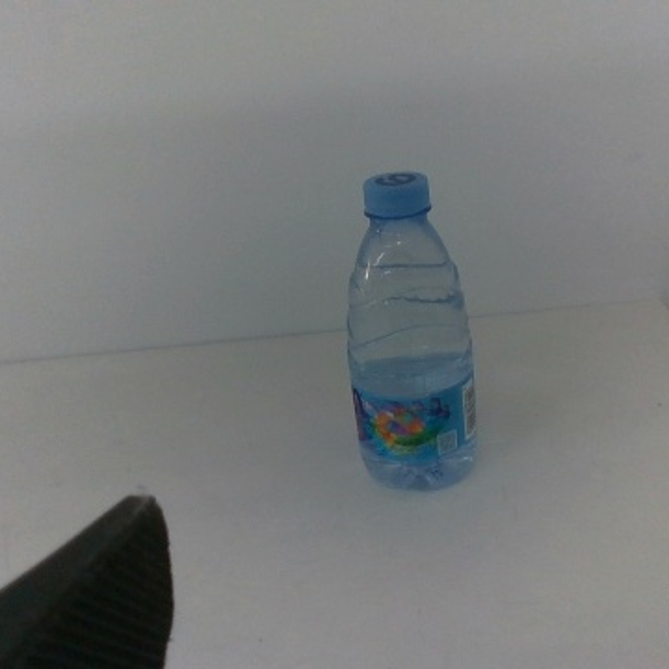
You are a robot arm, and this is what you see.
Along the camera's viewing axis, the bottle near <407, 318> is 40.9 centimetres out.
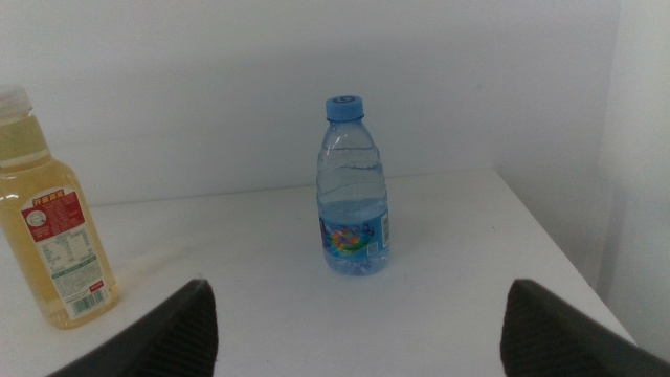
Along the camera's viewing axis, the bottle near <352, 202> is 41.5 centimetres out.
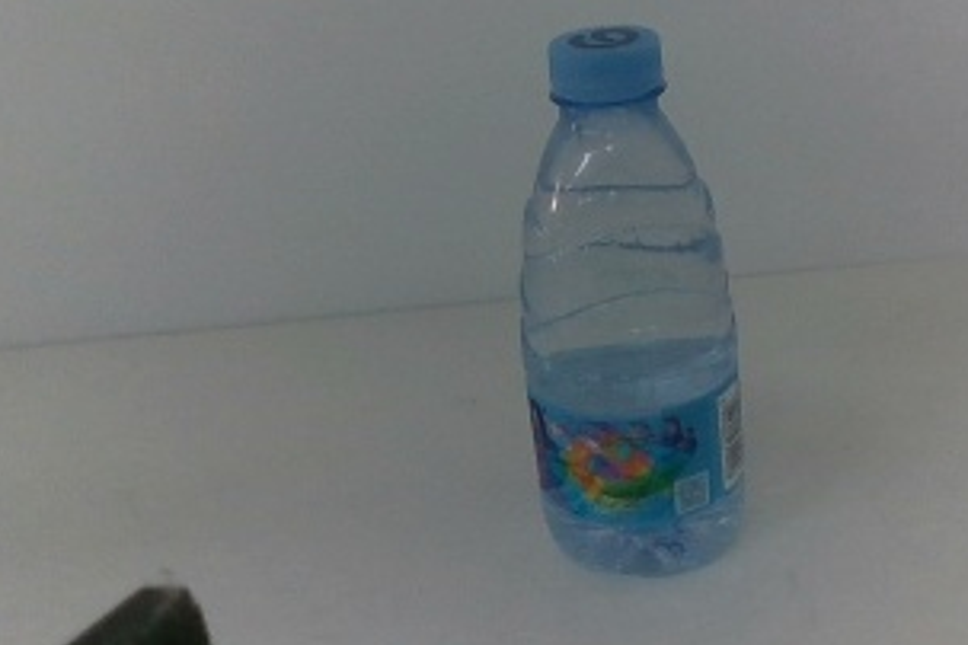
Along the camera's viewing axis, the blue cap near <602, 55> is 39.3 centimetres out.
